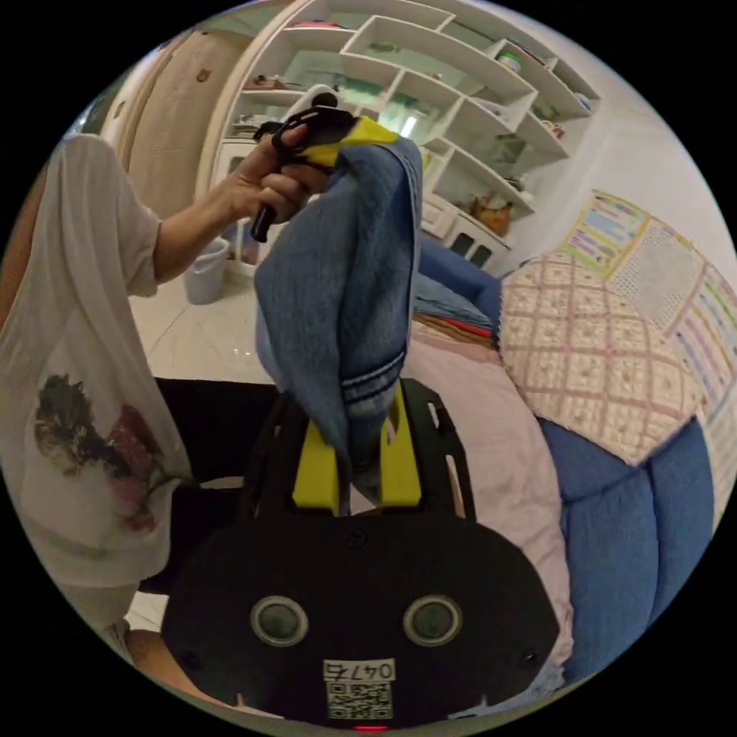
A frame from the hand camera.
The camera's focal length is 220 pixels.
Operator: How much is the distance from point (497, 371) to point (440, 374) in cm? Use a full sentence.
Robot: As the crow flies, point (497, 371) to point (440, 374) is 33.1 cm.
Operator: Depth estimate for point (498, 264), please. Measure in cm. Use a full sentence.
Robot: From the lens, point (498, 264) is about 137.2 cm away.
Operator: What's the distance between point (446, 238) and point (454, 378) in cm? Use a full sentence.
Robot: A string stretched from point (446, 238) to point (454, 378) would measure 113.7 cm.
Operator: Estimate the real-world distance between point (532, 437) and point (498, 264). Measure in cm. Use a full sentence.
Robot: The straight-line distance between point (532, 437) and point (498, 264) is 135.8 cm.
